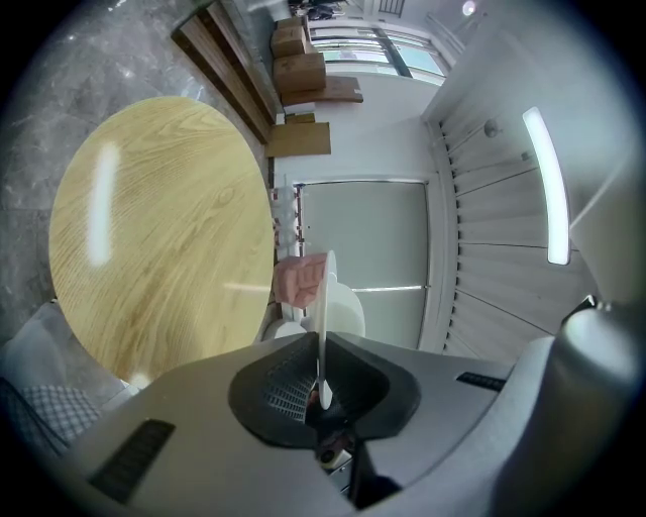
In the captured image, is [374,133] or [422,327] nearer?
[374,133]

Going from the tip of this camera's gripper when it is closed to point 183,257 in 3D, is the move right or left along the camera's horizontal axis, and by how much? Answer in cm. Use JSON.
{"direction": "left", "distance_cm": 22.5}

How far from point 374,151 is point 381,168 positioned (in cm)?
26.9

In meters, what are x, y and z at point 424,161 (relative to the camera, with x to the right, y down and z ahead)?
(1.583, -1.497, 1.829)

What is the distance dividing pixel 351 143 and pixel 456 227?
6.481 feet

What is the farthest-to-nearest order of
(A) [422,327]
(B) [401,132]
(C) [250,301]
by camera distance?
1. (A) [422,327]
2. (B) [401,132]
3. (C) [250,301]

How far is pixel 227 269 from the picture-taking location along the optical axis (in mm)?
308

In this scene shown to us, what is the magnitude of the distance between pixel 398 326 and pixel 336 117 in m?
3.499

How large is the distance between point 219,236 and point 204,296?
124mm

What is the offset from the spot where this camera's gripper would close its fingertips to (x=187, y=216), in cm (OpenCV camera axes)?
(-22.6, -12.2, 8.5)

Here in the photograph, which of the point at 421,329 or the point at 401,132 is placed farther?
the point at 421,329

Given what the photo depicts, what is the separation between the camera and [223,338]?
272 millimetres

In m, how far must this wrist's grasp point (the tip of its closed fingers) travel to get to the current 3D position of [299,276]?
1.851

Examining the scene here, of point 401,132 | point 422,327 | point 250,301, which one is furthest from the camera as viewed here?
point 422,327

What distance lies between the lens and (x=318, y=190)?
7.076 ft

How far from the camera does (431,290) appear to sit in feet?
6.897

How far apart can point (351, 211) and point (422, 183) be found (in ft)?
4.254

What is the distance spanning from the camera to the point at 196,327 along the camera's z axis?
0.206m

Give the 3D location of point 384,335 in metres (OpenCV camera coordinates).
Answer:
(1.053, 1.296, 2.279)

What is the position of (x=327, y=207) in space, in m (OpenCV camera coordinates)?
(0.094, -0.753, 2.170)

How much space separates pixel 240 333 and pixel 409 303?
99.93 inches

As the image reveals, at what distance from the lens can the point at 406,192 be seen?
6.792 ft

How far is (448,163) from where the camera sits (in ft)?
5.530

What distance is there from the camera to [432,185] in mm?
1925

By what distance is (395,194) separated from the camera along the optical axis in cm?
208.6

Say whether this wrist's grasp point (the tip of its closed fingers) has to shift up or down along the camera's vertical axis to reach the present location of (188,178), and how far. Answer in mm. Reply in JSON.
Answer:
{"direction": "up", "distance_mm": 186}
